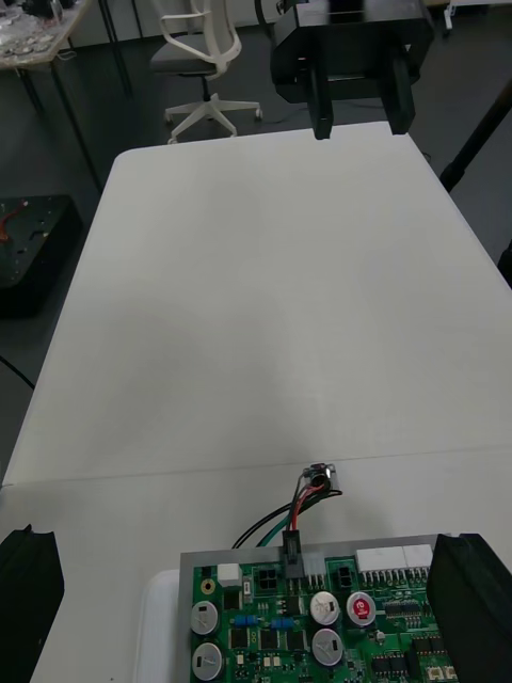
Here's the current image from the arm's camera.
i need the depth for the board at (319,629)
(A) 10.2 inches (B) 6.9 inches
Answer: (A) 10.2 inches
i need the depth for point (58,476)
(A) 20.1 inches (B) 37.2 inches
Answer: (A) 20.1 inches
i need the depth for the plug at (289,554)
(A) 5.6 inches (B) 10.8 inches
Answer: (B) 10.8 inches
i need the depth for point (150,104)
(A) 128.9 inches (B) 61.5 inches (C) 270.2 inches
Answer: (A) 128.9 inches
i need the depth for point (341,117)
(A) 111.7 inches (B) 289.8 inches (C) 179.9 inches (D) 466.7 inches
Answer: (A) 111.7 inches
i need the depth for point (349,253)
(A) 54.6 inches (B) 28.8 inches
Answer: (B) 28.8 inches
